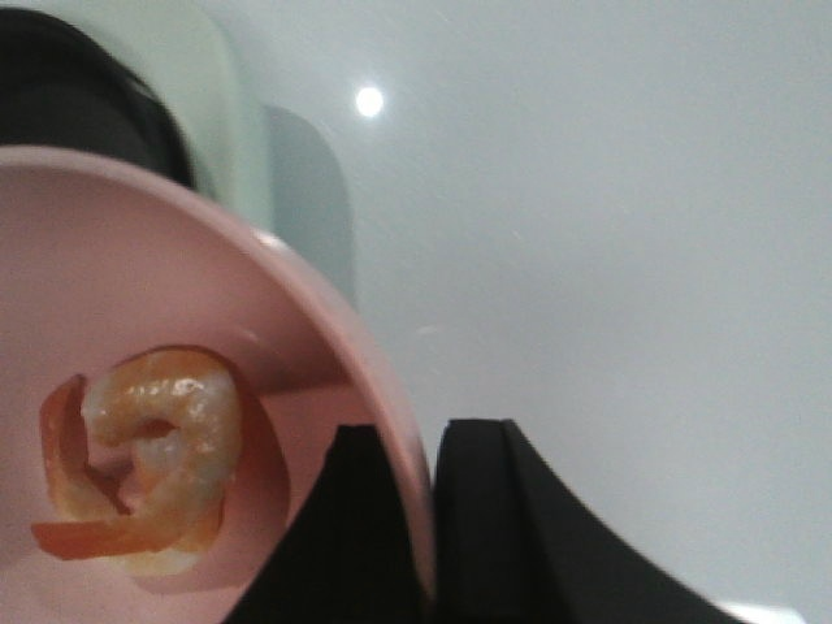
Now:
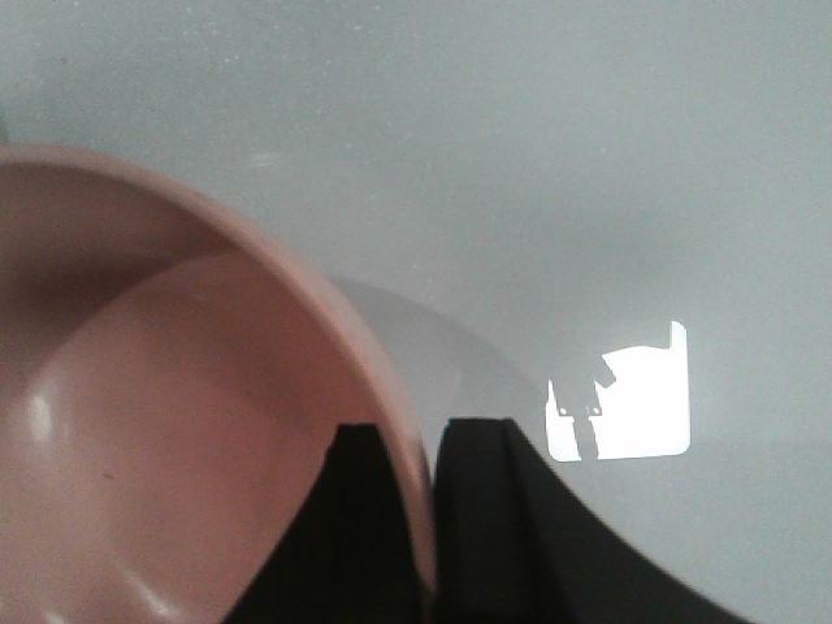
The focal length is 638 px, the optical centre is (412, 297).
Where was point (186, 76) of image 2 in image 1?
[466, 386]
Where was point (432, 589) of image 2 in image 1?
on the gripper
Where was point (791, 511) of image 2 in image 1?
out of view
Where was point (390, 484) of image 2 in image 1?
on the gripper
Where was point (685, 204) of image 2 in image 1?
[818, 526]
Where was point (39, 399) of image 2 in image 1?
hidden
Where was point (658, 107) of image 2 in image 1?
[796, 454]
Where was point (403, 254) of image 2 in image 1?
hidden
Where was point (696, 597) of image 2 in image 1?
on the gripper
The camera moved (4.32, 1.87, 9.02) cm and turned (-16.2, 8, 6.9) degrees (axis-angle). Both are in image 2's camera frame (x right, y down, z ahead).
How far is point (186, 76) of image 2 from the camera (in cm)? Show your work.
Same point in image 1: (466, 386)
Lens distortion: small
Corrected for the turn = (466, 386) rotated by (16.2, -8, -6.9) degrees = (376, 203)
Shift in x = 376 - 186 = 190 px
Pixels from centre = 376 - 412 = -36 px
Depth = (focal length * move right - pixels from centre * move ahead) / shift = (638 * 4.32 - (-36) * 9.02) / 190 = (2756.16 - (-324.72)) / 190 = 3080.88 / 190 = 16.2 cm
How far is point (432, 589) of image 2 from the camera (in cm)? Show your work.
Same point in image 1: it moves with the camera, so can't triangulate
Estimated depth: about 8.1 cm
